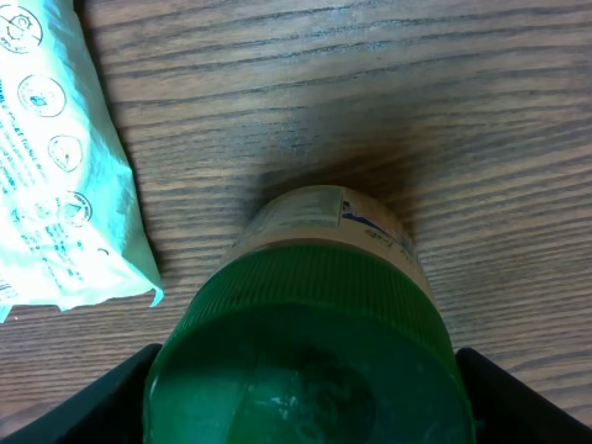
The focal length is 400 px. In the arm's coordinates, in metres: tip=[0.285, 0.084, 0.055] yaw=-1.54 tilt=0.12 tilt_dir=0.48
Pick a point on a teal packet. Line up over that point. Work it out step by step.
Teal packet: pixel (35, 226)
Going straight down, the gripper lands at: (324, 259)
Error right in the picture ≈ -0.099 m
Error up in the picture ≈ 0.017 m
Picture right, in the arm's axes = (cos(yaw), sin(yaw)) = (cos(-1.54), sin(-1.54)) = (0.031, -1.000)
Picture up, in the arm's axes = (-sin(yaw), cos(yaw)) = (1.000, 0.031)
Move = error right × picture right + error up × picture up = -0.099 × (0.031, -1.000) + 0.017 × (1.000, 0.031) = (0.014, 0.100) m
New position = tip + move = (0.285, 0.084) + (0.014, 0.100) = (0.299, 0.184) m
Length of the move = √(0.014² + 0.100²) = 0.101 m
Lined up before the move (within 0.02 m)? 0.101 ≥ 0.02, so no
